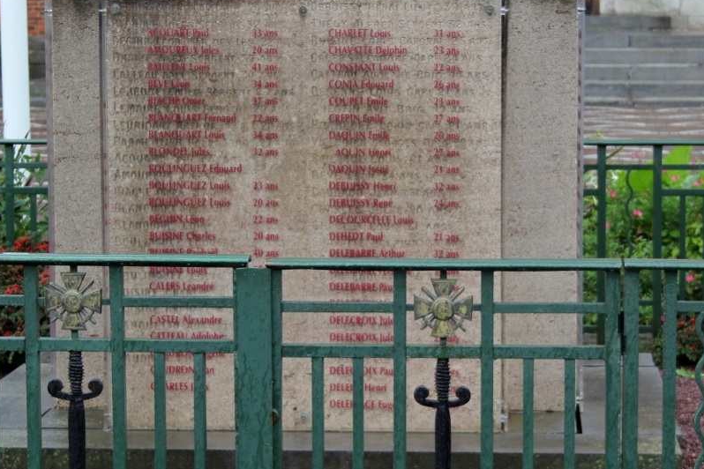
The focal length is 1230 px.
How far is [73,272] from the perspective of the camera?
12.5 feet

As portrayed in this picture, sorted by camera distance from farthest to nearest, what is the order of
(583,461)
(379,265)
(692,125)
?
(692,125), (583,461), (379,265)

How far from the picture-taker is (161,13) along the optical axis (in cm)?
543

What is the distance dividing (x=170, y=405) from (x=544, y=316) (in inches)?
68.3

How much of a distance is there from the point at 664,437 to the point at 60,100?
307cm

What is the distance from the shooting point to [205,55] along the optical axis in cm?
544

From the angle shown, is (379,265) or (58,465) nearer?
(379,265)

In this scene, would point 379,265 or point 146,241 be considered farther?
point 146,241

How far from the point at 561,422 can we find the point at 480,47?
1.70m

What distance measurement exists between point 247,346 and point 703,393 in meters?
1.49

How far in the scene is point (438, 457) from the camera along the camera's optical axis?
158 inches

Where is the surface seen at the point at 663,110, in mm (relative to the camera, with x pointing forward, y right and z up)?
(18157, 4573, 1818)

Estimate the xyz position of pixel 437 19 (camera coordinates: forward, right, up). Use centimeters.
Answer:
(542, 37, 94)

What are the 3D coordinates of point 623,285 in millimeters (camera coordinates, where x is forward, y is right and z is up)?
(4013, 877, -164)

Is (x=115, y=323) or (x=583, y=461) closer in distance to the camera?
(x=115, y=323)

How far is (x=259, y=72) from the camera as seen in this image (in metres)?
5.44

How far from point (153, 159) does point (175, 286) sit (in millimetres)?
582

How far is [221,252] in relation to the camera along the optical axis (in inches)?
216

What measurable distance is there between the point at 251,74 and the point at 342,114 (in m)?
0.44

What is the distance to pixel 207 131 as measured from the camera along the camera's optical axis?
546cm

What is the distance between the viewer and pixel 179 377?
5.55m

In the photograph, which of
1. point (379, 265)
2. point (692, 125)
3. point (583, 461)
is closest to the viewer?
point (379, 265)

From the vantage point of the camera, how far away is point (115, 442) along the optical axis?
396cm
